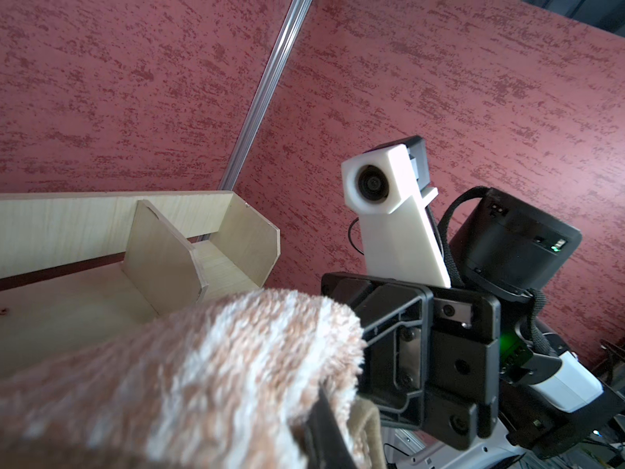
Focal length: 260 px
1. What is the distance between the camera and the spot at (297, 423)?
6.3 cm
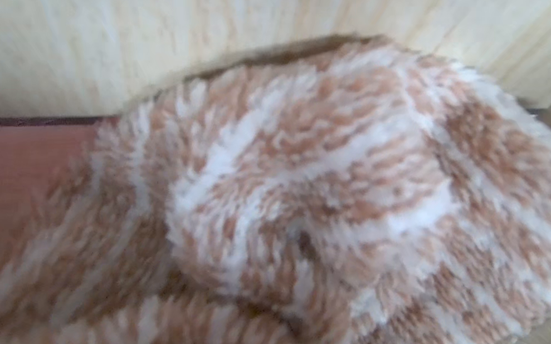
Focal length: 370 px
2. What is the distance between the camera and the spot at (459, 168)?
8.4 cm
